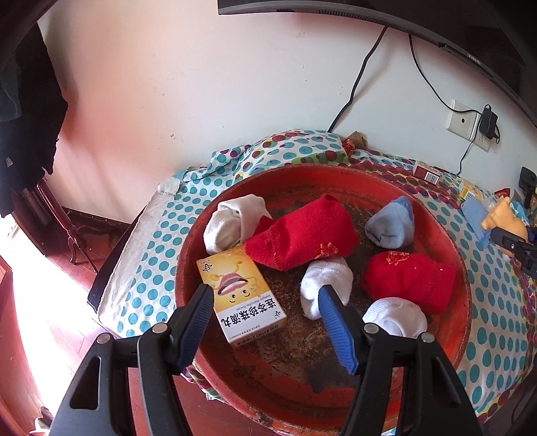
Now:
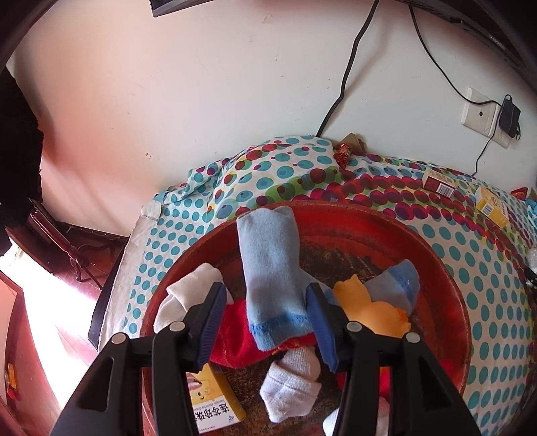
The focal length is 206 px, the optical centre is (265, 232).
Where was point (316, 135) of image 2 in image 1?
[328, 131]
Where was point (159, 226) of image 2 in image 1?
[176, 200]
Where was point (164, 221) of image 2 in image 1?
[181, 196]
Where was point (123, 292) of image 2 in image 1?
[134, 256]
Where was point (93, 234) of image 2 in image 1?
[93, 220]
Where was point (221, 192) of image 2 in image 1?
[249, 163]
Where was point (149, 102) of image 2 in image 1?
[186, 87]
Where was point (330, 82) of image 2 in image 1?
[342, 89]
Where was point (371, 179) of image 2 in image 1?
[371, 165]
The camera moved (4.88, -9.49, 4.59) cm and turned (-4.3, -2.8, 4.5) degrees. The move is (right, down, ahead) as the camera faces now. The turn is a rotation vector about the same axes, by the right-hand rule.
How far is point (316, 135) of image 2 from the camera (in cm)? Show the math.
In image 1: (328, 131)
Lens distortion: too large to triangulate
Depth ≈ 35.2 cm
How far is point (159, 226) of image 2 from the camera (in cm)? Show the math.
In image 1: (176, 200)
Lens distortion: too large to triangulate
Depth ≈ 49.7 cm
